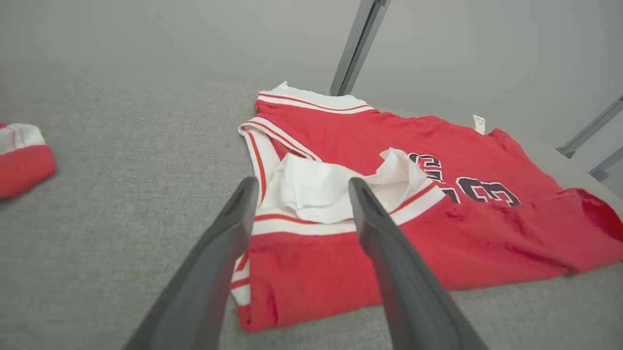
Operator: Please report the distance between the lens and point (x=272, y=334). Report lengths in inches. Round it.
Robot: Roughly 5 in.
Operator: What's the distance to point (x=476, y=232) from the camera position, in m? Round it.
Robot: The camera is 0.19 m from point (x=476, y=232).
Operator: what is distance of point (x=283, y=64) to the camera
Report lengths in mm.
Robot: 577 mm.
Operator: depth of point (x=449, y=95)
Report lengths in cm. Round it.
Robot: It's about 72 cm away.
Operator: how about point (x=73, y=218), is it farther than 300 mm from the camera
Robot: Nope.
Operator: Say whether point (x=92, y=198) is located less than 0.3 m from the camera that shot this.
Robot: Yep.
